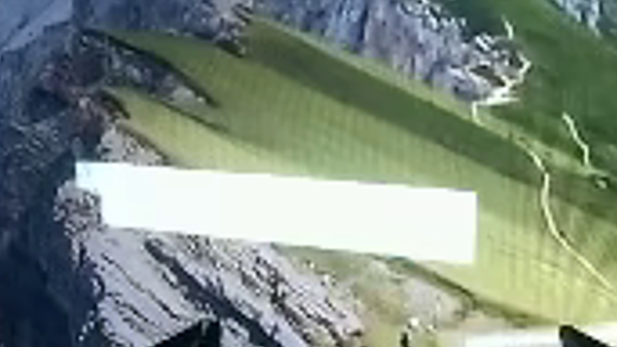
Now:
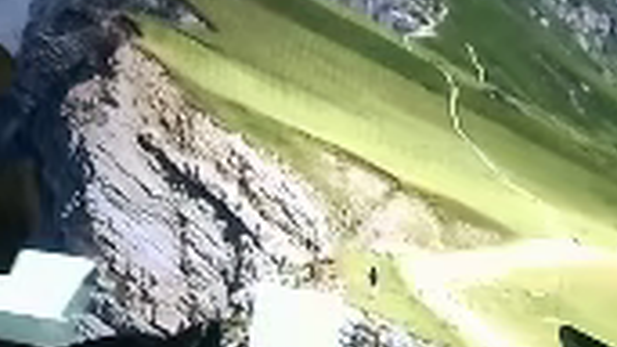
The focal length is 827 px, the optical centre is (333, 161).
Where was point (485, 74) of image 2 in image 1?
[591, 154]
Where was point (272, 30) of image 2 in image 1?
[289, 103]
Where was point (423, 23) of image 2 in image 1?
[497, 85]
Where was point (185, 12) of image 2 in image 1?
[176, 84]
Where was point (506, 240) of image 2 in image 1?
out of view
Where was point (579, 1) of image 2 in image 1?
out of view
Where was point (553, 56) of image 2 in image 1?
out of view
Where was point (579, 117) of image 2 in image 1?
out of view
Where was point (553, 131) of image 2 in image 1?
out of view
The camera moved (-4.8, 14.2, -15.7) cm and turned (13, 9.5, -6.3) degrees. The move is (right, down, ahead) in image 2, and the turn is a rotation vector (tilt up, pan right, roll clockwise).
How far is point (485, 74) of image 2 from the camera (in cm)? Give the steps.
Match in image 1: (591, 154)
Lens distortion: small
Without the rotation = (591, 154) rotated by (-13, -9.5, 6.3) degrees = (440, 362)
Disparity in y = 362 − 74 = 288 px
Pixels from centre = 362 − 161 = 201 px
Depth = (focal length × move down − pixels from centre × move ahead) ÷ disparity = (827 × 14.2 − 201 × (-15.7)) ÷ 288 = (11743.4 − (-3155.7)) ÷ 288 = 14899.1 ÷ 288 = 51.7 cm
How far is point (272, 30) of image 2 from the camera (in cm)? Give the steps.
Match in image 1: (289, 103)
Lens distortion: small
Without the rotation = (289, 103) rotated by (-13, -9.5, 6.3) degrees = (144, 280)
Disparity in y = 280 − 30 = 250 px
Pixels from centre = 280 − 161 = 119 px
Depth = (focal length × move down − pixels from centre × move ahead) ÷ disparity = (827 × 14.2 − 119 × (-15.7)) ÷ 250 = (11743.4 − (-1868.3)) ÷ 250 = 13611.7 ÷ 250 = 54.4 cm
